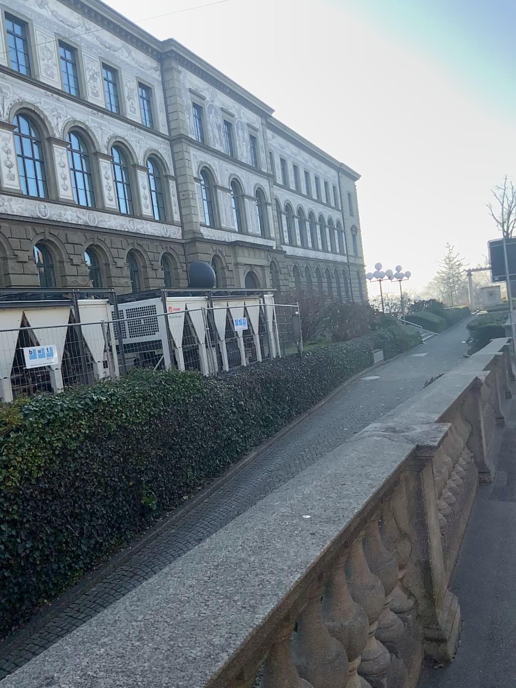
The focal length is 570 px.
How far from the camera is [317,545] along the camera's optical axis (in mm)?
1400

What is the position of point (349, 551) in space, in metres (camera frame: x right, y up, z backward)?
(0.34, -0.79, -2.10)

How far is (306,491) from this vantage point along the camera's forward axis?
1838mm

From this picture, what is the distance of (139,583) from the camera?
4.16 feet

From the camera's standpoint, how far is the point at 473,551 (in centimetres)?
389

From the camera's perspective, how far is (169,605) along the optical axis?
1112 millimetres

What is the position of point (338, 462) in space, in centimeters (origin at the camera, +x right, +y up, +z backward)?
(32, -49, -221)

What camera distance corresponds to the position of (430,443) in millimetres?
2662

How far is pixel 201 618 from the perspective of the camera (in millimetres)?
1062

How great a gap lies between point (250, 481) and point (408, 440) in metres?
0.84

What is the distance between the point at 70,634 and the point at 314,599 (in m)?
0.93

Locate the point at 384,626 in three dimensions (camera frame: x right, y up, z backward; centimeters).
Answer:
(53, -121, -238)

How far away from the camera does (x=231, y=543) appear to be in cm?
144

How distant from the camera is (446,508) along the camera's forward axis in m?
3.06
